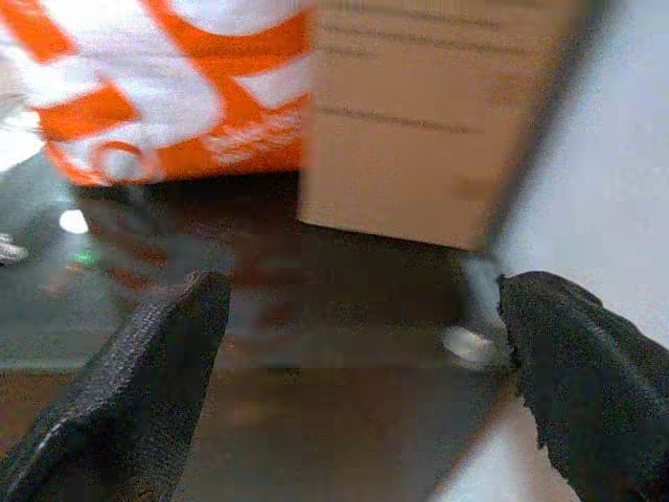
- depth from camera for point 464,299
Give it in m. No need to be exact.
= 0.37
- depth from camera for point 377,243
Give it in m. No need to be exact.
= 0.41
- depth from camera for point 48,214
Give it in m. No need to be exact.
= 0.42
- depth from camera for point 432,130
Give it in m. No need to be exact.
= 0.33
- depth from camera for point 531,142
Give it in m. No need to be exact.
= 0.34
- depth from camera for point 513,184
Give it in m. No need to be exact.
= 0.37
